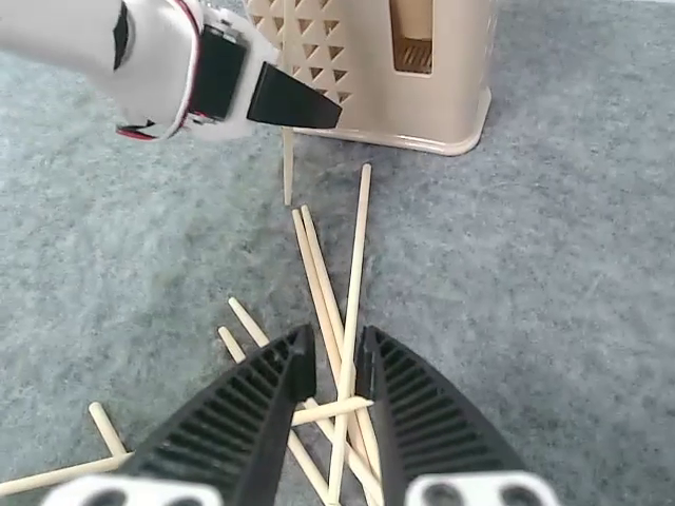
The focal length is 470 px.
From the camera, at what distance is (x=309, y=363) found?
0.393 ft

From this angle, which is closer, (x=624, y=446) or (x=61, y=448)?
(x=624, y=446)

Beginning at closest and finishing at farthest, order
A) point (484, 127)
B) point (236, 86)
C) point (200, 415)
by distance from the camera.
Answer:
1. point (200, 415)
2. point (236, 86)
3. point (484, 127)

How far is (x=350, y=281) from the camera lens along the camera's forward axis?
0.260 metres

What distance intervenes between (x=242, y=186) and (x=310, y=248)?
72 millimetres

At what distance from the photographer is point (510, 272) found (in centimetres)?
25.4

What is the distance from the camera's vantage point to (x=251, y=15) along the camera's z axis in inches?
10.47

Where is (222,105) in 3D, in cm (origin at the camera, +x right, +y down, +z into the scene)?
(-4.9, -5.7, 18.3)

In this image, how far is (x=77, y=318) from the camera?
0.880ft

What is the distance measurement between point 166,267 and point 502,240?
0.638 feet

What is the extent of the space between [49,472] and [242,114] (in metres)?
0.188

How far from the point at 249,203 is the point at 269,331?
0.090 m

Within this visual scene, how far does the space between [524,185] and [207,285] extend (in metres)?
0.195

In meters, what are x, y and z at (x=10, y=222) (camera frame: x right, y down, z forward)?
(-0.223, -0.020, 0.314)

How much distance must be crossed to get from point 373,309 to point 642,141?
197mm

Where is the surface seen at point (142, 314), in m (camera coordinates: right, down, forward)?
(-0.114, 0.034, 0.265)

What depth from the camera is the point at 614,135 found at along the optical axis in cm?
29.6

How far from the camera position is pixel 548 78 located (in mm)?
330

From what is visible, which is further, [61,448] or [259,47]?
[61,448]

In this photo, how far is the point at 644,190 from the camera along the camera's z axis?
0.891ft

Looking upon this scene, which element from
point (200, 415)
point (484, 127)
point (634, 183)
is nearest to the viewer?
point (200, 415)

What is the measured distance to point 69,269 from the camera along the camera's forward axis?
0.288 meters
